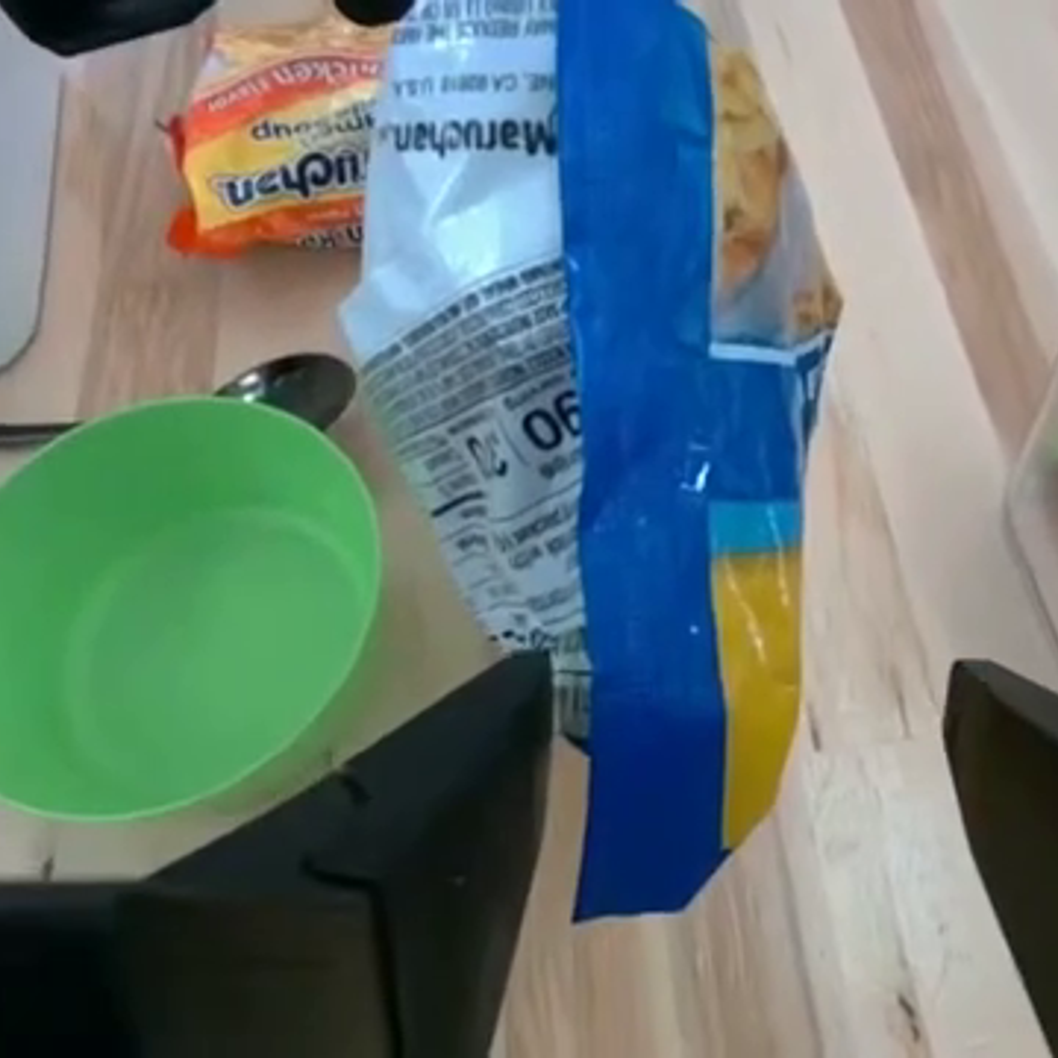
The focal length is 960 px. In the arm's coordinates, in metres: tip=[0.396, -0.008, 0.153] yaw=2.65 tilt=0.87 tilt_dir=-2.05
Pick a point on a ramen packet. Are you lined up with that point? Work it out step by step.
Ramen packet: at (589, 318)
Spot straight below the gripper: (757, 691)
Offset right in the image: about -0.018 m
Offset up in the image: about 0.030 m
Image right, in the arm's axes = (cos(yaw), sin(yaw)) = (cos(2.65), sin(2.65)) = (-0.882, 0.472)
Image up, in the arm's axes = (-sin(yaw), cos(yaw)) = (-0.472, -0.882)
Move = offset right * image right + offset up * image up = -0.018 * (-0.882, 0.472) + 0.030 * (-0.472, -0.882) = (0.002, -0.035) m
Target = tip + move = (0.396, -0.008) + (0.002, -0.035) = (0.398, -0.043) m
Length of the move = sqrt(0.002^2 + (-0.035)^2) = 0.035 m
Lined up (within 0.02 m)? 0.035 >= 0.02, so no
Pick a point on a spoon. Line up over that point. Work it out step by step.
Spoon: at (301, 383)
Spot straight below the gripper: (757, 691)
Offset right in the image: about -0.126 m
Offset up in the image: about 0.149 m
Image right, in the arm's axes = (cos(yaw), sin(yaw)) = (cos(2.65), sin(2.65)) = (-0.882, 0.472)
Image up, in the arm's axes = (-sin(yaw), cos(yaw)) = (-0.472, -0.882)
Move = offset right * image right + offset up * image up = -0.126 * (-0.882, 0.472) + 0.149 * (-0.472, -0.882) = (0.041, -0.191) m
Target = tip + move = (0.396, -0.008) + (0.041, -0.191) = (0.437, -0.199) m
Length of the move = sqrt(0.041^2 + (-0.191)^2) = 0.195 m
Lined up already (within 0.02 m)? 0.195 >= 0.02, so no
